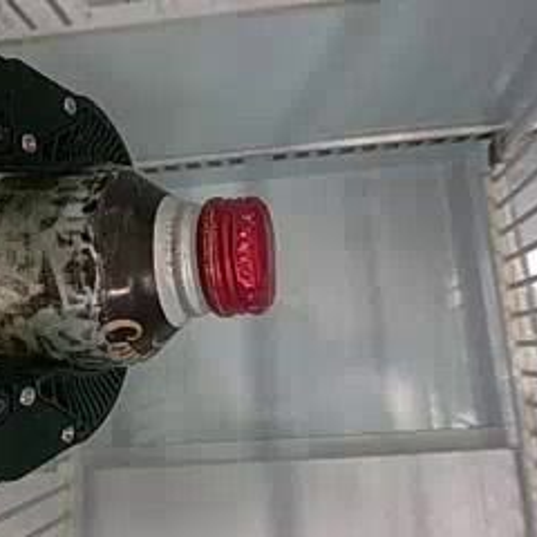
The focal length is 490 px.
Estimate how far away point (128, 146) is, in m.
0.286
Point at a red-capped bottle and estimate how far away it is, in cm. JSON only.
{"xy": [45, 269], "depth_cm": 12.7}
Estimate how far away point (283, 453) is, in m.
0.308
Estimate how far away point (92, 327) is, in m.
0.131
